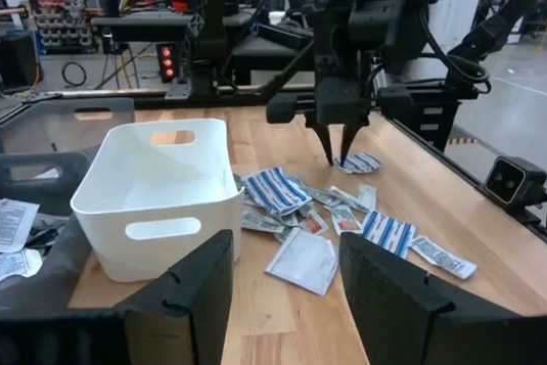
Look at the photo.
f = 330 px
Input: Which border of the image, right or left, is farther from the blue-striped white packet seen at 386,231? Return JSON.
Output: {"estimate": "left"}
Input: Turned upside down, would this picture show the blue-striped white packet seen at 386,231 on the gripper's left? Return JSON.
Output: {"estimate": "yes"}
